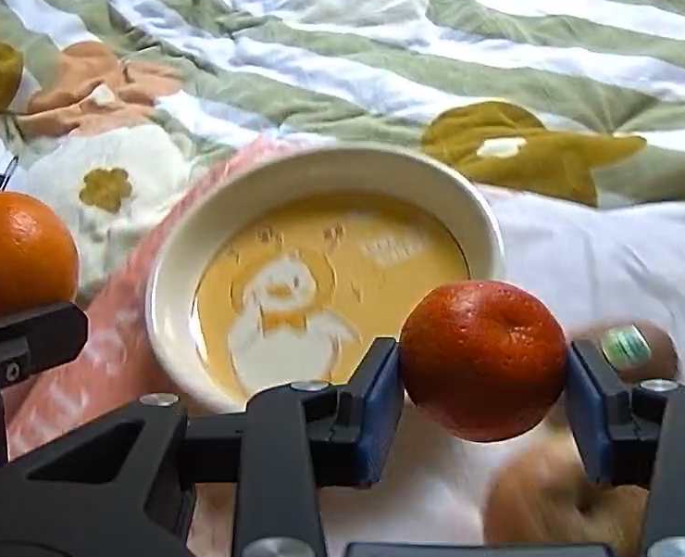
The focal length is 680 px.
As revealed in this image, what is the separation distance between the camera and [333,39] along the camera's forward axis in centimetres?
95.9

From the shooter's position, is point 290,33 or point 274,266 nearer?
point 274,266

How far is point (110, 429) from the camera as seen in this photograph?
3.60 inches

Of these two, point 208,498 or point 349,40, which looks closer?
point 208,498

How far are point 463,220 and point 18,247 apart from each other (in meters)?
0.26

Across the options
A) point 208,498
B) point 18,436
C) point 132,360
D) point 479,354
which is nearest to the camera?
point 479,354

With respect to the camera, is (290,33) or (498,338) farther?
(290,33)

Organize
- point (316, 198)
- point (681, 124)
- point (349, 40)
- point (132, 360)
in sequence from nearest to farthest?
point (132, 360) → point (316, 198) → point (681, 124) → point (349, 40)

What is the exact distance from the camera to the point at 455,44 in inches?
35.34

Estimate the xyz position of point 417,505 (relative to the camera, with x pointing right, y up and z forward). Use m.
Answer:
(0.032, -0.106, 0.308)

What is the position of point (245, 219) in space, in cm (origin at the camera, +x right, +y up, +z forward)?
(-6.2, 3.7, 44.0)

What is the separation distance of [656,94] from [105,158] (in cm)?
68.7

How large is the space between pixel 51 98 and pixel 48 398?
71.1cm

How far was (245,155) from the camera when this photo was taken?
1.631 ft

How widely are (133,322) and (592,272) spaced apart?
27.3cm

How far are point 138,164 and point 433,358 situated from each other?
2.479ft

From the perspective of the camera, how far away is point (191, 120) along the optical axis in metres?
0.90

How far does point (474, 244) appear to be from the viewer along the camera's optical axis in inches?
14.91

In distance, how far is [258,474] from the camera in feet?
0.26

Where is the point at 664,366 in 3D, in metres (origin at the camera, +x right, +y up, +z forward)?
(0.147, -0.044, 0.295)

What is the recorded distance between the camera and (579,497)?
23.9 centimetres

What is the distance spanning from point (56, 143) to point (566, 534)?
85.5 centimetres

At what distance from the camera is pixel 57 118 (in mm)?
921
